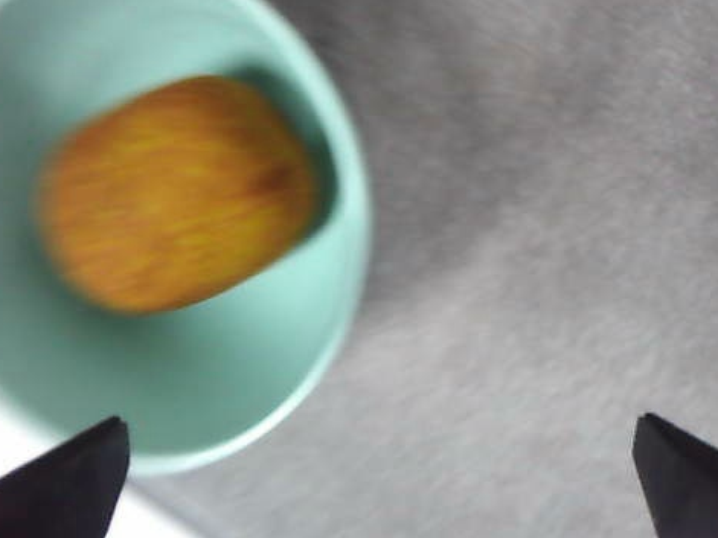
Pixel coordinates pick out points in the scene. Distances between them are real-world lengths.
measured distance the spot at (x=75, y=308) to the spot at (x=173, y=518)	3 inches
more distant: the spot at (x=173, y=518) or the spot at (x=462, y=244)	the spot at (x=173, y=518)
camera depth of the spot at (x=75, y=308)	8 inches
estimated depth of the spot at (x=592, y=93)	7 inches
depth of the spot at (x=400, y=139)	8 inches
